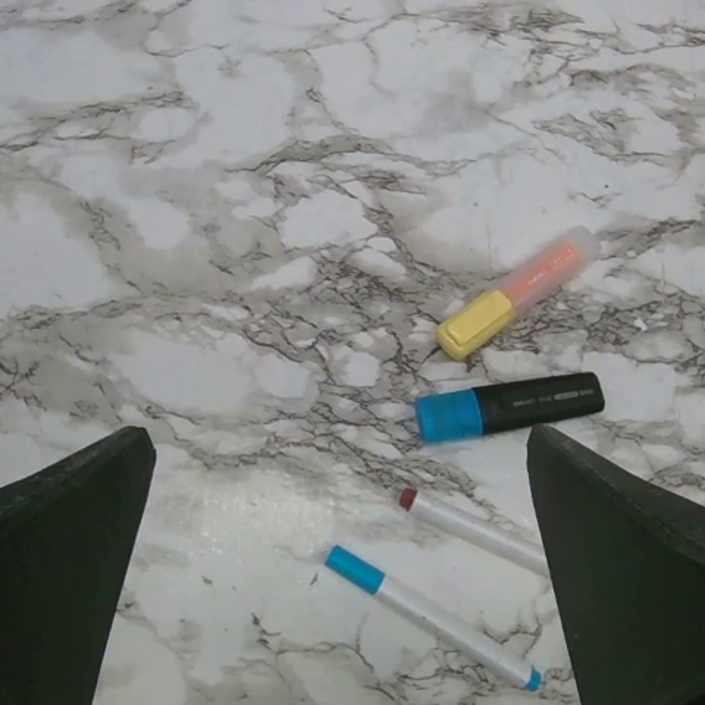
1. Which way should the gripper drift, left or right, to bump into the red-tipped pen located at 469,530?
right
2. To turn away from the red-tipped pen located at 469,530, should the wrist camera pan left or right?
left
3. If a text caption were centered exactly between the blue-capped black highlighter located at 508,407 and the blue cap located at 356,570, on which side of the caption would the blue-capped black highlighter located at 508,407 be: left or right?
right
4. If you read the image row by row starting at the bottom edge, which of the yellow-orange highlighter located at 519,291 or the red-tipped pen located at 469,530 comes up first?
the red-tipped pen
